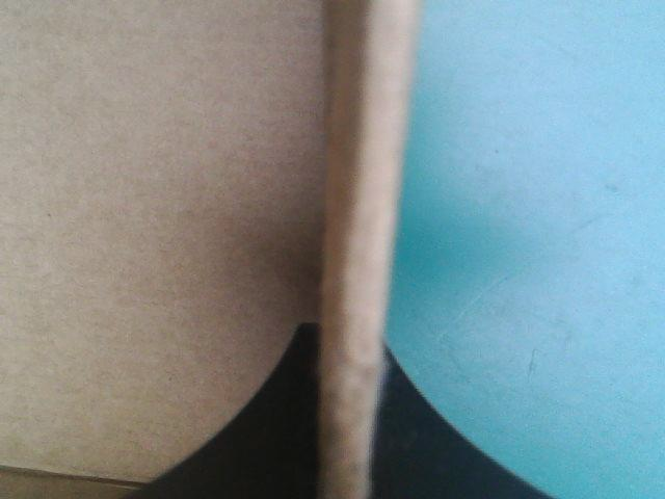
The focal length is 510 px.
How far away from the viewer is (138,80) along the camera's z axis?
0.443 ft

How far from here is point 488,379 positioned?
0.512 feet

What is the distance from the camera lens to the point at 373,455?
7.0 centimetres

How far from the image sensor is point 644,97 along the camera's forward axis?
0.428 feet

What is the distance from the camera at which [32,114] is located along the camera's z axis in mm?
140

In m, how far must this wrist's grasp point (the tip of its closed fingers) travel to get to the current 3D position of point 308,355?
0.02

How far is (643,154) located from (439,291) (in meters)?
0.06

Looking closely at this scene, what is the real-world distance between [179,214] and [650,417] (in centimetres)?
14.9

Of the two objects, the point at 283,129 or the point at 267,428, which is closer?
the point at 267,428

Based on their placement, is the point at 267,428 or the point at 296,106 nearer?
the point at 267,428

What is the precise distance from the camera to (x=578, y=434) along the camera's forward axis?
0.16m

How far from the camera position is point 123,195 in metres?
0.14

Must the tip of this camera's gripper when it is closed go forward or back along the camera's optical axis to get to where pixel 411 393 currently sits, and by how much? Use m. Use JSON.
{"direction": "back", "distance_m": 0.035}

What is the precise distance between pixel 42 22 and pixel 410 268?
118mm

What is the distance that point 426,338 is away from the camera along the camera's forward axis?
154mm

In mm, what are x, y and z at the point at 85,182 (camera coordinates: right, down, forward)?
(-68, -12, 144)

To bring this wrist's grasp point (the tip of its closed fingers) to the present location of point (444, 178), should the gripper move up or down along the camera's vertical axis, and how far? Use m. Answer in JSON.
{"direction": "up", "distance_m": 0.045}

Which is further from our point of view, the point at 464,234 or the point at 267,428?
the point at 464,234

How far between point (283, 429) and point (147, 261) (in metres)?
0.09

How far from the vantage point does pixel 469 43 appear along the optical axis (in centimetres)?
13.1

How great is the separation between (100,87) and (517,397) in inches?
5.83

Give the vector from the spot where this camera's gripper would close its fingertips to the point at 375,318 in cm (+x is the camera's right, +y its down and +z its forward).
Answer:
(1.2, -0.4, 3.0)

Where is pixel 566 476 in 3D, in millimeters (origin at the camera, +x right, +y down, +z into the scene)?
(73, 78, 160)

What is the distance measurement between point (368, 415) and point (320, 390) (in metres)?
0.01

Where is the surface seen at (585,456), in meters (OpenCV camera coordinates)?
(0.077, 0.070, 0.158)
